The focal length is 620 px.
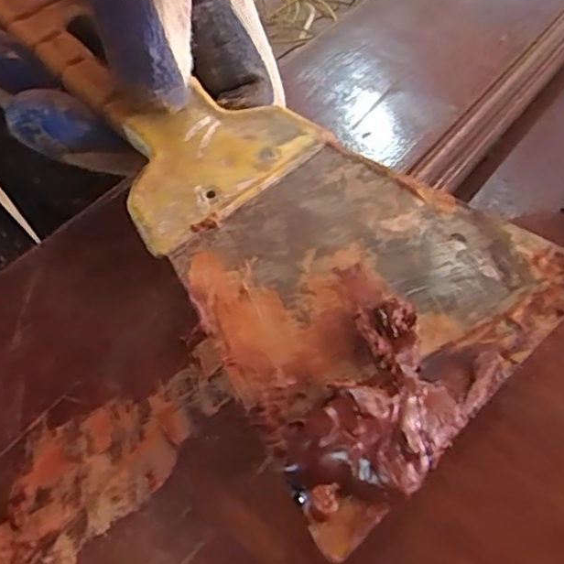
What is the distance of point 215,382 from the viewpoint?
17.2 centimetres

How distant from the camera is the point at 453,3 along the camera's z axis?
292 millimetres

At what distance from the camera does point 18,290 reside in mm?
191

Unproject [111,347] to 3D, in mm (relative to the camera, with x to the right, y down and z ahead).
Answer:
(-49, 19, 179)

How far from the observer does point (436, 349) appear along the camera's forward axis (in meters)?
0.143

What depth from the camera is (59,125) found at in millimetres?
171

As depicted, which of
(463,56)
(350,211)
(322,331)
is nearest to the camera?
(322,331)

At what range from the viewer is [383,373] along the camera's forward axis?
0.451 feet

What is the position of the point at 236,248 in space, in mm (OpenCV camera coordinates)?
(-12, -9, 158)

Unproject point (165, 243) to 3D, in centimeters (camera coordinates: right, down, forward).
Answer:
(-3.0, -1.0, 15.6)

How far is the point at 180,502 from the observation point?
5.98 inches

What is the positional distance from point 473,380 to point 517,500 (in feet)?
0.117

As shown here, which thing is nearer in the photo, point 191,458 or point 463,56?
point 191,458

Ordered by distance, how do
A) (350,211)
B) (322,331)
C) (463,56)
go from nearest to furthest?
(322,331), (350,211), (463,56)

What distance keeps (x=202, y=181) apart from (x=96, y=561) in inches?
3.80

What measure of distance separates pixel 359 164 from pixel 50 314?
10.2 centimetres

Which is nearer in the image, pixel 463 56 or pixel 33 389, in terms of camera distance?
pixel 33 389

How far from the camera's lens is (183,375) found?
0.173 metres

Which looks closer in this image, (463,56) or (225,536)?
(225,536)

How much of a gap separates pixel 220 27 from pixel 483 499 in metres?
0.154

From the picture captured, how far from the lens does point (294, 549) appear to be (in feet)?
0.478

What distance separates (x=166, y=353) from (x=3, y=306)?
54mm

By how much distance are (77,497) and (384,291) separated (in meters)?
0.091
